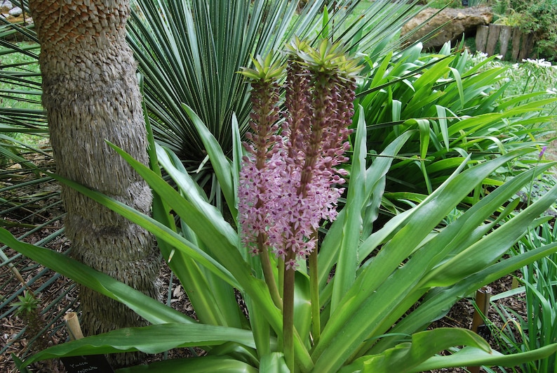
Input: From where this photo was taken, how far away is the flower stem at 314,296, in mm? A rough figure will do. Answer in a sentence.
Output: It's roughly 1190 mm from the lens.
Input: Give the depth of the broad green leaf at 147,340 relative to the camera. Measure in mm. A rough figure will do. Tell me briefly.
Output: Roughly 1110 mm.
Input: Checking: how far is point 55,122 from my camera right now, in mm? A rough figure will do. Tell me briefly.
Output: Approximately 1159 mm.
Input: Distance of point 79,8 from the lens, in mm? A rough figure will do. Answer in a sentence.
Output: It's 1089 mm away.
